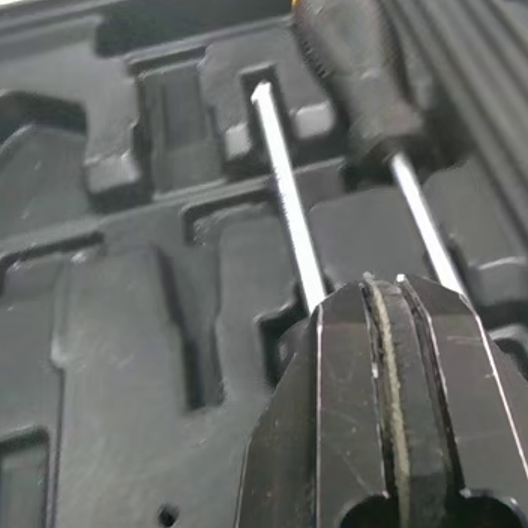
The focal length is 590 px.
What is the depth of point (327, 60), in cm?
16.0
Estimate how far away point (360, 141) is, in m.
0.144
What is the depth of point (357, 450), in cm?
6.0
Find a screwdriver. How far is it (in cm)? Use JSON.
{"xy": [344, 30], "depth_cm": 16.2}
